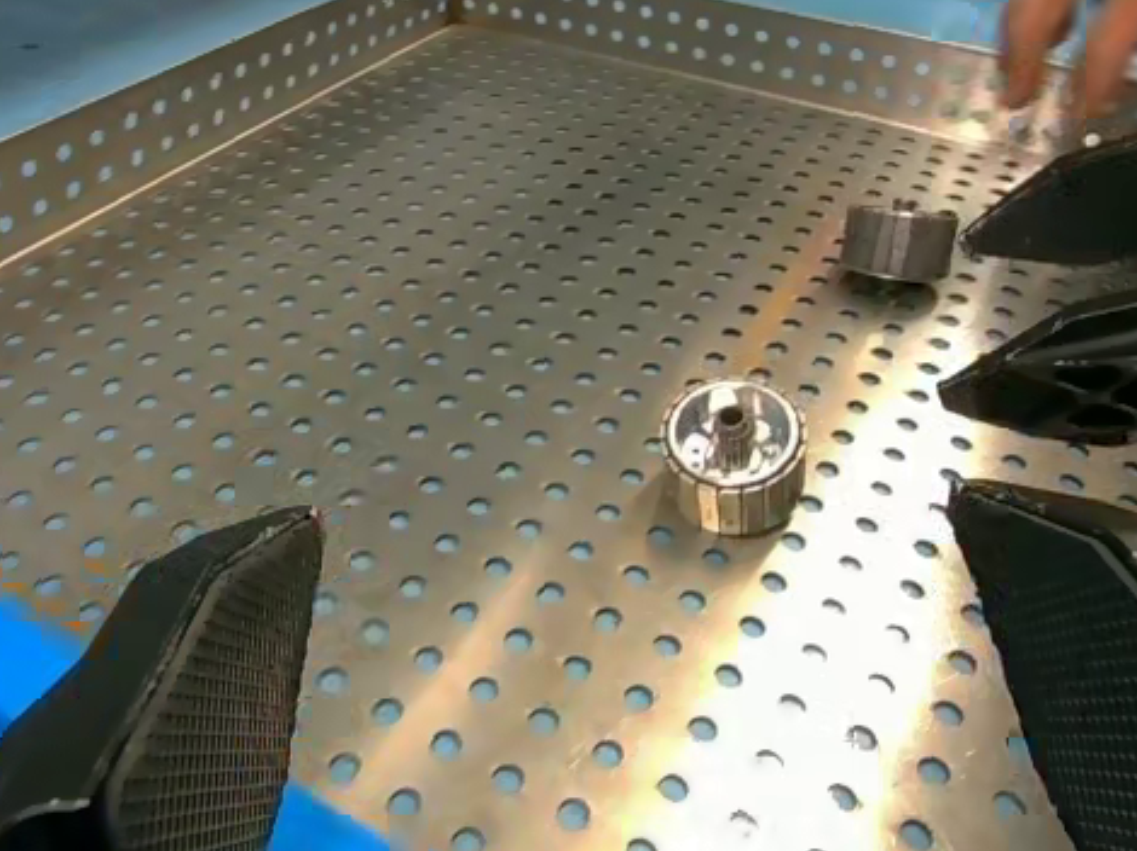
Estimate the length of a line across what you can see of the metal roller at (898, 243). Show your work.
Real size ≈ 2.6 cm
Edges: (894, 280), (904, 201)
Size in pixels = √((904 − 894)² + (280 − 201)²) = 80 px
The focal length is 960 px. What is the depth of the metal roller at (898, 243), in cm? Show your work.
Distance = focal length × real size / size in pixels = 960 × 2.6 / 80 = 31.2 cm
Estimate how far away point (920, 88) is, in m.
0.419
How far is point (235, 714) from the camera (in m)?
0.078
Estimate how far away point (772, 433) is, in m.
0.244
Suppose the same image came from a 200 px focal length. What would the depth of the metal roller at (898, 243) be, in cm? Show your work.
Distance = focal length × real size / size in pixels = 200 × 2.6 / 80 = 6.5 cm
